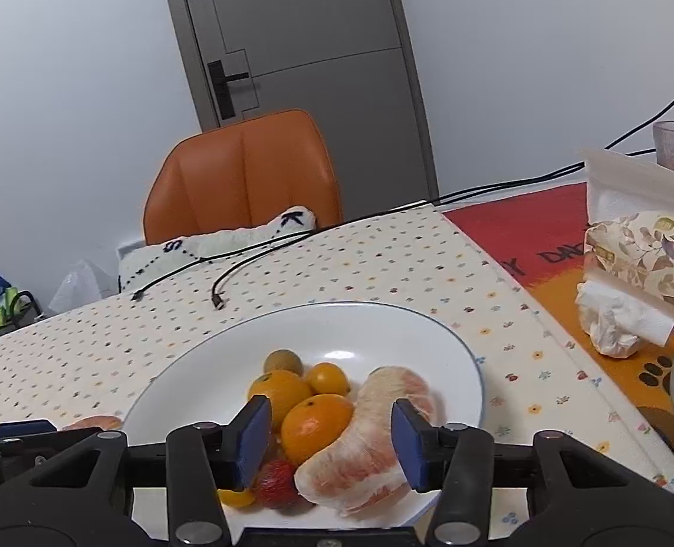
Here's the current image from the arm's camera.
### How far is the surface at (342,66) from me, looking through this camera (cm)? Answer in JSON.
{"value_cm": 162.9}

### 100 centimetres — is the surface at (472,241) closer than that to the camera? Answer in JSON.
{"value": true}

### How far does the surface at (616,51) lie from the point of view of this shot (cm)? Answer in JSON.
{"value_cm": 64.3}

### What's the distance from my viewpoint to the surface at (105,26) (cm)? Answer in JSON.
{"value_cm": 138.2}

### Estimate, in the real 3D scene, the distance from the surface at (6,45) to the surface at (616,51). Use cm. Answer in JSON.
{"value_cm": 210.4}

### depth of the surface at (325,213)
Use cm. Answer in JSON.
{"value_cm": 84.3}

